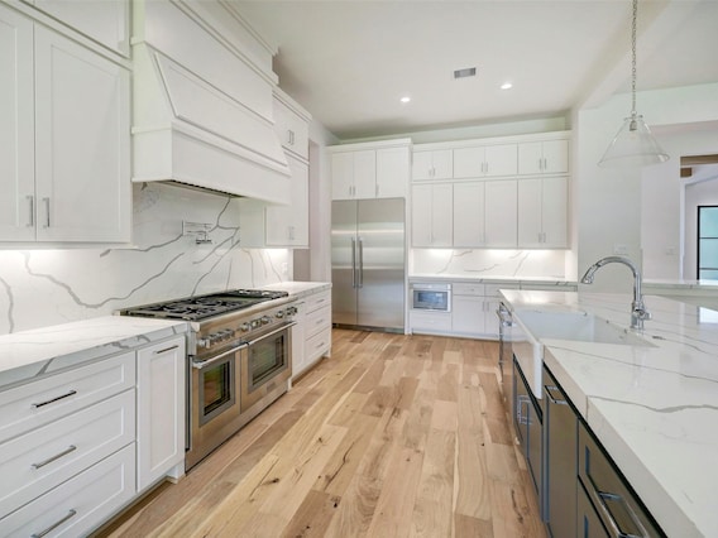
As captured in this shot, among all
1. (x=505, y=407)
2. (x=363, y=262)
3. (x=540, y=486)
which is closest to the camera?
(x=540, y=486)

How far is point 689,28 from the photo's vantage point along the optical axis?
3.03m

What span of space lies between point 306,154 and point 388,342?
2.63 metres

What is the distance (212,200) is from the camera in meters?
2.87

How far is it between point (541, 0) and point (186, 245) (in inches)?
126

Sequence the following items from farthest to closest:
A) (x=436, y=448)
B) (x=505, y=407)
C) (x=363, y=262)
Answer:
1. (x=363, y=262)
2. (x=505, y=407)
3. (x=436, y=448)

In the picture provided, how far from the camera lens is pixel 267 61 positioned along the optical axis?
10.1 ft

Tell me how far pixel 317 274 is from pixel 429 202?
77.9 inches

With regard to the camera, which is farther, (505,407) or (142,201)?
(505,407)

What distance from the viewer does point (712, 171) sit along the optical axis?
6563 mm

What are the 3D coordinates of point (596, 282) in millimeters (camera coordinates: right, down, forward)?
(2780, 158, 4309)

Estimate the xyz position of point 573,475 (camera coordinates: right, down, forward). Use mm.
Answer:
(669, 649, 1143)

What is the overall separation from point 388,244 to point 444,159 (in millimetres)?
1498

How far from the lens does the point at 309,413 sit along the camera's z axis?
2747 millimetres

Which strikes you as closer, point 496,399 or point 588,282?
point 588,282

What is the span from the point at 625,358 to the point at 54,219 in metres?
2.38

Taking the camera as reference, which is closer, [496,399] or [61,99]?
[61,99]

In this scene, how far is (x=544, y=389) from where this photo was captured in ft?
4.84

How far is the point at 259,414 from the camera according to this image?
2686mm

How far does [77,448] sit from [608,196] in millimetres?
5207

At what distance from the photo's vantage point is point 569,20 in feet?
9.55

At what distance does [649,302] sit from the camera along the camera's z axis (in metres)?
2.45

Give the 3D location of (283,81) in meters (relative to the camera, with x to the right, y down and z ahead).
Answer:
(-0.84, -2.07, 3.87)
